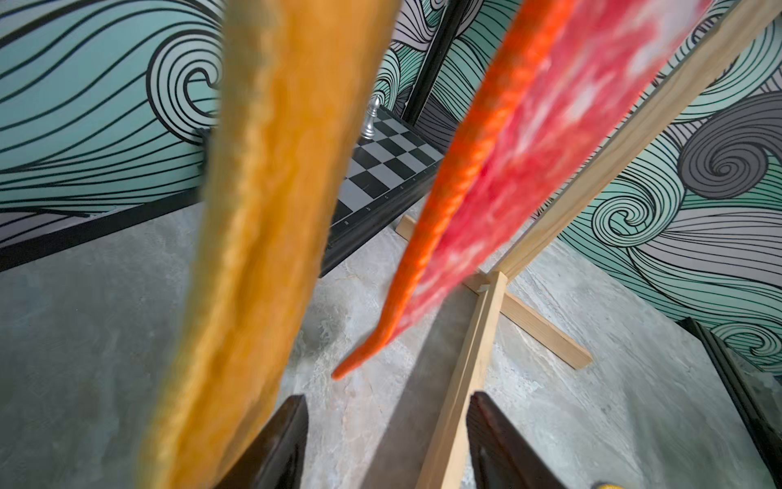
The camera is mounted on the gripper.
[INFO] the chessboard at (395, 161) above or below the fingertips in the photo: Above.
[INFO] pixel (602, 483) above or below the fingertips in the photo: Below.
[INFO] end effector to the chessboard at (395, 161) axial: 34.6 cm.
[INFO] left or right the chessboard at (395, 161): Right.
